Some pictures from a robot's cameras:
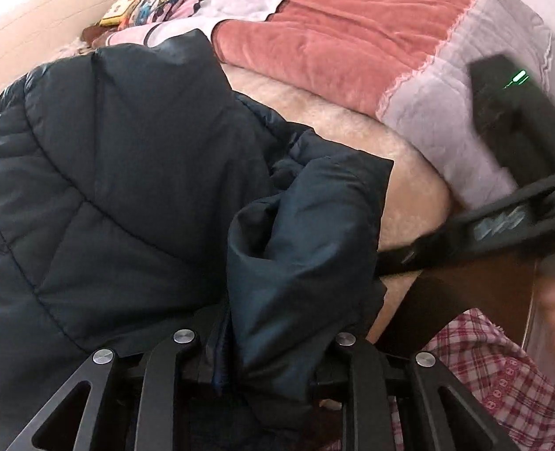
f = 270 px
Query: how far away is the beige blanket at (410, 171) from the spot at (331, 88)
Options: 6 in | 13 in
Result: 6 in
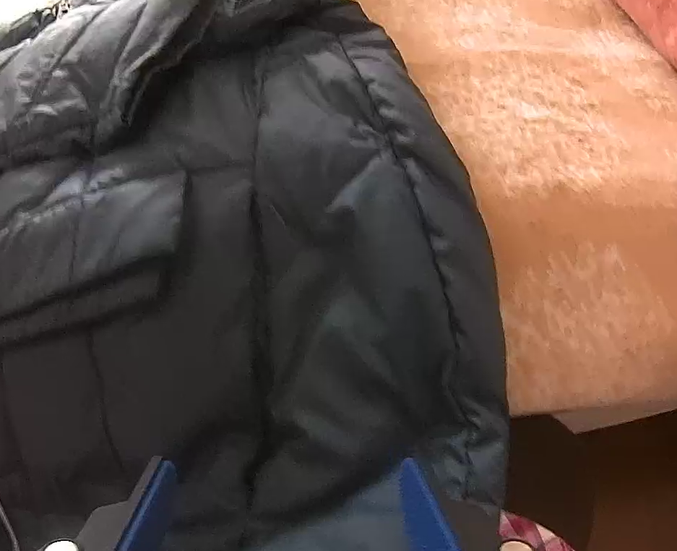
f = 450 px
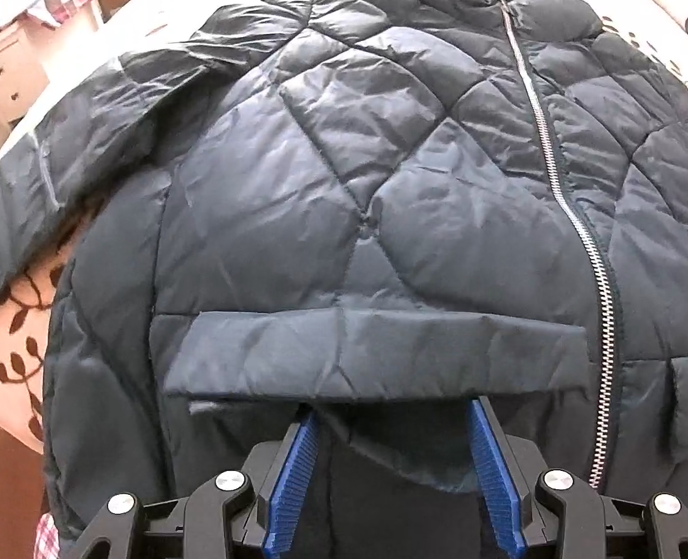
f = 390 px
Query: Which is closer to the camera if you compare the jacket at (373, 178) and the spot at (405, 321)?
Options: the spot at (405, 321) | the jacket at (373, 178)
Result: the spot at (405, 321)
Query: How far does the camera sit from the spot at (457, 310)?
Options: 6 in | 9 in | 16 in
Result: 6 in
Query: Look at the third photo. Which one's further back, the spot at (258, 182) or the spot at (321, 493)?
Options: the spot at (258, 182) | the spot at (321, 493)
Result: the spot at (258, 182)
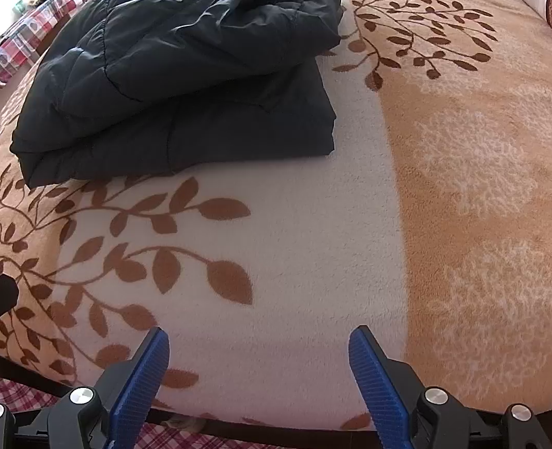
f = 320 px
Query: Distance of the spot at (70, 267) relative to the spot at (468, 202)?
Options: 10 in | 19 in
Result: 10 in
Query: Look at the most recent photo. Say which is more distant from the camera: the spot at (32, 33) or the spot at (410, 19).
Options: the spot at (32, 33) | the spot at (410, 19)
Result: the spot at (32, 33)
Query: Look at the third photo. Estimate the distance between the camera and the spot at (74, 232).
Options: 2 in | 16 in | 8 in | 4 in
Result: 8 in
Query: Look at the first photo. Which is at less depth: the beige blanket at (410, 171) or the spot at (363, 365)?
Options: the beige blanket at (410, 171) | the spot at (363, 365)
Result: the spot at (363, 365)
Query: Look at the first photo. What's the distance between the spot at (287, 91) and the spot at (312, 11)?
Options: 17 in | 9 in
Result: 9 in
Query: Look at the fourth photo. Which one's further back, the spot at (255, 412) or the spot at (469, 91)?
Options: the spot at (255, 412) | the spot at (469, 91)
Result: the spot at (469, 91)
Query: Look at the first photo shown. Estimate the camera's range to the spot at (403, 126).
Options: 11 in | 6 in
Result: 11 in
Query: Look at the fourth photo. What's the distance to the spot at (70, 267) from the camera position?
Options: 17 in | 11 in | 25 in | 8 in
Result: 8 in
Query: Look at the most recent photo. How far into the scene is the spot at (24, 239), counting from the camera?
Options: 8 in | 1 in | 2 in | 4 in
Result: 8 in
